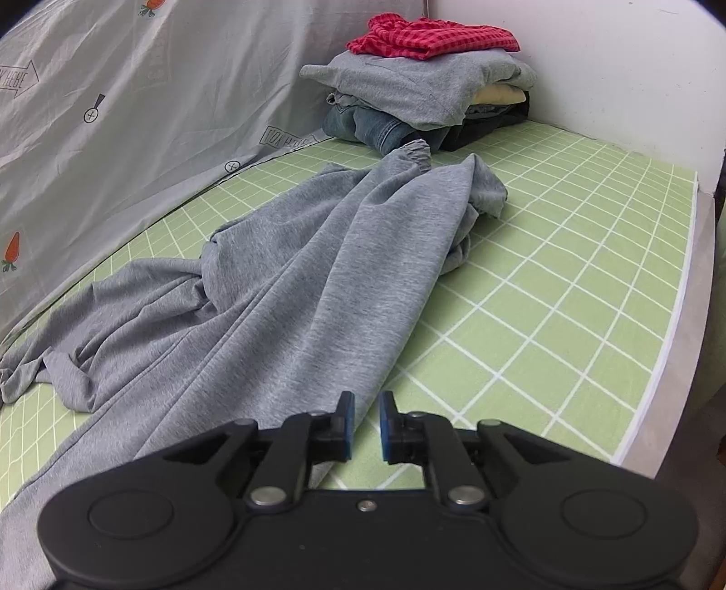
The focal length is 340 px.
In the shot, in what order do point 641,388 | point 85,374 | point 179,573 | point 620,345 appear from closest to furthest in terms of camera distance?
point 179,573, point 641,388, point 620,345, point 85,374

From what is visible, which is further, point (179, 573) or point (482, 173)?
point (482, 173)

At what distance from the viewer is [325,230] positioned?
10.83 inches

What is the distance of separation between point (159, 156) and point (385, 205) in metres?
0.480

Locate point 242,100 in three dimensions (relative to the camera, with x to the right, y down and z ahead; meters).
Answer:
(-0.233, -0.388, 0.491)

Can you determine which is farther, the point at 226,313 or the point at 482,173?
the point at 482,173

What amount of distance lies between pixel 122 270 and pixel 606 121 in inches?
31.89

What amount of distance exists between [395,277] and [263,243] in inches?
5.12

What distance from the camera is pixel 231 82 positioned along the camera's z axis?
45.7cm

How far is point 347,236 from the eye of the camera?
251 mm

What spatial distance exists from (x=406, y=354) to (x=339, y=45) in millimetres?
610

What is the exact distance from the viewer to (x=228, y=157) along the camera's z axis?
0.544 meters

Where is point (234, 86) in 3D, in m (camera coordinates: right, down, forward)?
(-0.244, -0.408, 0.466)

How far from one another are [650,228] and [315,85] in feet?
1.973

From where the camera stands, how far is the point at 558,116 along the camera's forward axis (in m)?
0.514

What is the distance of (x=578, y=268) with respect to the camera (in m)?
0.257

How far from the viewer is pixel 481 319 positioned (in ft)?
0.781

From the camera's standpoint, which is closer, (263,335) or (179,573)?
(179,573)

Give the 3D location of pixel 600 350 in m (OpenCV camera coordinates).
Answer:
(0.162, 0.025, 0.199)

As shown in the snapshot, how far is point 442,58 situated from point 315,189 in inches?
10.23

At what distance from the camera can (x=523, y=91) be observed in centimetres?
50.7

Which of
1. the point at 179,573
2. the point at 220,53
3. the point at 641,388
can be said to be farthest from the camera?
the point at 220,53

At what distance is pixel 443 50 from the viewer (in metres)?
0.339
